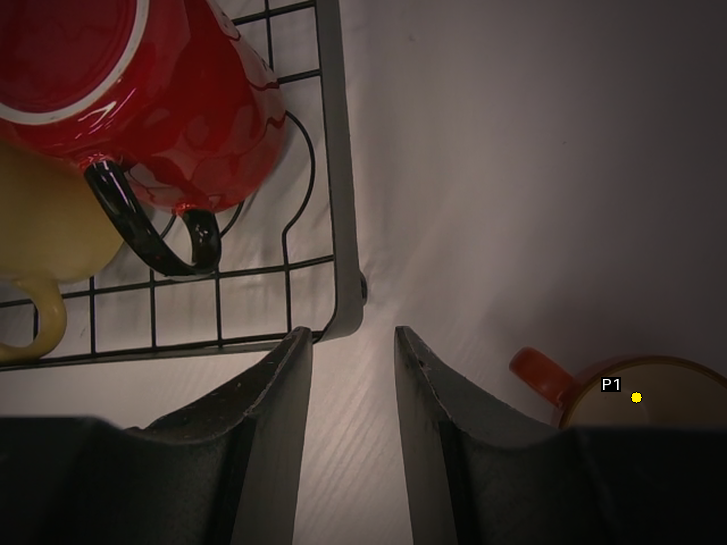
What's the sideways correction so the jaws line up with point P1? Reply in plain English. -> Probably 12.0 centimetres to the right.
